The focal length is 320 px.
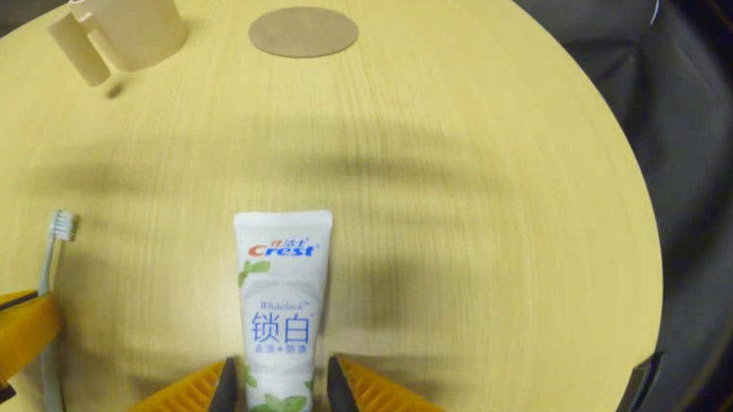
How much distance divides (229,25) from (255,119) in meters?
0.14

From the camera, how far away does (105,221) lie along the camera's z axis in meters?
0.14

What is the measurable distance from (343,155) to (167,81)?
153 mm

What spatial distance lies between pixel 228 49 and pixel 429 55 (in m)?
0.16

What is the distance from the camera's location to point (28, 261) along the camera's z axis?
0.11 metres

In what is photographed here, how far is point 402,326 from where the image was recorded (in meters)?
0.15

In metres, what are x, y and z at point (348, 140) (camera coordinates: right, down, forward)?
(-0.010, -0.045, 0.184)

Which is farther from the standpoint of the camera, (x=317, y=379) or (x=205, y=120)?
(x=205, y=120)

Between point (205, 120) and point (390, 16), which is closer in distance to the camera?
point (205, 120)

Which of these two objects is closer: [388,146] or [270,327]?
[270,327]

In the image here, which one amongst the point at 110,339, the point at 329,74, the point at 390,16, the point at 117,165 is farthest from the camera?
the point at 390,16

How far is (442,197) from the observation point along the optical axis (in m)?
0.18

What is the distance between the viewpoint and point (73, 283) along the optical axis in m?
0.12

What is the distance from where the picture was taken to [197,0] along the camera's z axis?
0.24 metres

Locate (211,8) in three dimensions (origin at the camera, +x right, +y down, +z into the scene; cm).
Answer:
(-13.8, -23.7, 23.0)

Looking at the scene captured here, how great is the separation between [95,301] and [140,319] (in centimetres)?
3.4

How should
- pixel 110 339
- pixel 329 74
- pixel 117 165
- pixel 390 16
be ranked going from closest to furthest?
pixel 110 339 → pixel 117 165 → pixel 329 74 → pixel 390 16

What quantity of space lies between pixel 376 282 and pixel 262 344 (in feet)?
0.22

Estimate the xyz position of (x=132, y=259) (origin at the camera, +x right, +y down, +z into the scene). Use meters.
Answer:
(-0.127, 0.033, 0.134)

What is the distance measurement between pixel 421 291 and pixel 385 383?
0.06 metres

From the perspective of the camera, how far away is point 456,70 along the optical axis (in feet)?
0.76

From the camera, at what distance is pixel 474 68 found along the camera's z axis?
0.780 ft

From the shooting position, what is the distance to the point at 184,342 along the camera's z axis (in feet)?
0.41
